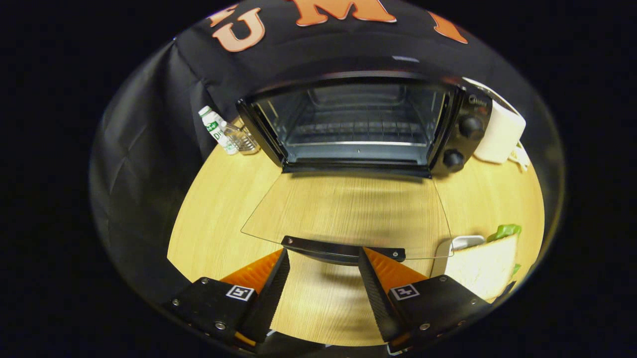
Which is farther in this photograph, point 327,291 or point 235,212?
point 235,212

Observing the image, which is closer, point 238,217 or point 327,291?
point 327,291

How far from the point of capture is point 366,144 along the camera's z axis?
27.0cm

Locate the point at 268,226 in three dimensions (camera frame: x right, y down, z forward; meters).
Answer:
(-0.098, 0.084, 0.272)

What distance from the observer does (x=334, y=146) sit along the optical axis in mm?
291

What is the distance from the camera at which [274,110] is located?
0.24m

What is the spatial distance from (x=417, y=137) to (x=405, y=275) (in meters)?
0.26

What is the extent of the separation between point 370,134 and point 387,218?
0.582ft

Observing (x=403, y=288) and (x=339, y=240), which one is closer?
(x=403, y=288)

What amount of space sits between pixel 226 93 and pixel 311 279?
3.405 feet

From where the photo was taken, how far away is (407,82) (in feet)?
0.39

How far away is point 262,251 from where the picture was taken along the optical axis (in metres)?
0.25

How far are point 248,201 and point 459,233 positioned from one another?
0.40m

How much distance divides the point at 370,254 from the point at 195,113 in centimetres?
101.2

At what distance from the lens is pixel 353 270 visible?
198mm

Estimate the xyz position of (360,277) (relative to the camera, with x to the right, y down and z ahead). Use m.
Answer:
(0.051, 0.148, 0.190)

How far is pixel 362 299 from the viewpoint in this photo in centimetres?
16.9

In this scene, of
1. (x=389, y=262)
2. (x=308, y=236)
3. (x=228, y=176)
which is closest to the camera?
(x=389, y=262)

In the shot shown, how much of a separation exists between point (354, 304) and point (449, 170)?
0.881 feet

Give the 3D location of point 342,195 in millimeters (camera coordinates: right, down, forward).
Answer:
(32, 20, 272)

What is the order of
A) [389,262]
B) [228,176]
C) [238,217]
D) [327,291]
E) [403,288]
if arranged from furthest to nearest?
[228,176], [238,217], [327,291], [389,262], [403,288]

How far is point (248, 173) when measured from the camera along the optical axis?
0.37 m

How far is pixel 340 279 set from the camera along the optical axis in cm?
19.5
